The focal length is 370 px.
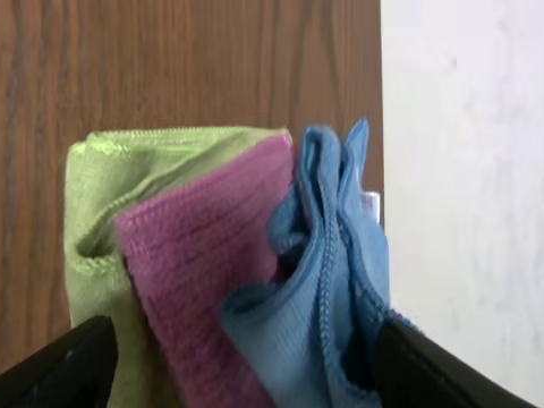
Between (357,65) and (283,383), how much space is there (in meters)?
0.271

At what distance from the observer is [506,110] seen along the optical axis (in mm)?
322

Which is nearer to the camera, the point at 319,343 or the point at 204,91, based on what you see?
the point at 319,343

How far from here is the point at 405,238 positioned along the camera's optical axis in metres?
0.370

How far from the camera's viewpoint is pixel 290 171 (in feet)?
0.591

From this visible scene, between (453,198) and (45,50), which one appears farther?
(453,198)

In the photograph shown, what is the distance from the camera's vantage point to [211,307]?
0.428ft

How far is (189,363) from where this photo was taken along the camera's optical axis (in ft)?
0.416

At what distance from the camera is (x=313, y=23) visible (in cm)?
27.7

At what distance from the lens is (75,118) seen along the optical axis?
16.1 centimetres

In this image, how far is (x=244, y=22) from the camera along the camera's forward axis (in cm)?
23.0

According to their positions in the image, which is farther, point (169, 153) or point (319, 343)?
point (169, 153)

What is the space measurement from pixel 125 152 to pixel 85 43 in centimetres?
6.4

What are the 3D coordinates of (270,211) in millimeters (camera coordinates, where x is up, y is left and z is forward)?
(-3, 1, 160)

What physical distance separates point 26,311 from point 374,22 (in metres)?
0.344

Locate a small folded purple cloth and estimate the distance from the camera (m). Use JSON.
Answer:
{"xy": [198, 261], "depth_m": 0.126}

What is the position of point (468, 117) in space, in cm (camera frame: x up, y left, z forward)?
(7.6, -17.2, 33.8)

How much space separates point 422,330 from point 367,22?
0.292 meters
